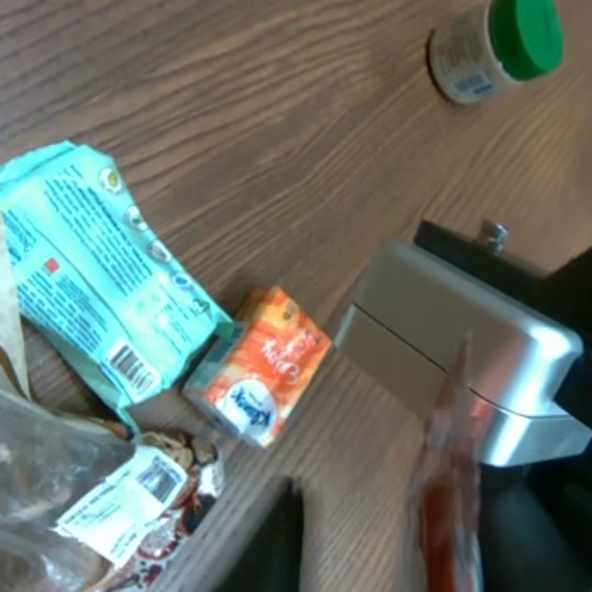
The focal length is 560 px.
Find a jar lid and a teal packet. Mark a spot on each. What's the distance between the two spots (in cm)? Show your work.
Jar lid: pixel (536, 60), depth ≈ 40.5 cm
Teal packet: pixel (127, 316), depth ≈ 25.5 cm
Offset across the image ≈ 29.8 cm
Depth offset = 40.5 − 25.5 = 15.0 cm
Straight-line distance = √(offset across the image² + depth offset²) = √(29.8² + 15.0²) = 33.4 cm
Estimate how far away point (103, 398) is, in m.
0.253
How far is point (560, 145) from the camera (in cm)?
58.7
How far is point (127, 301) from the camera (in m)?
0.254
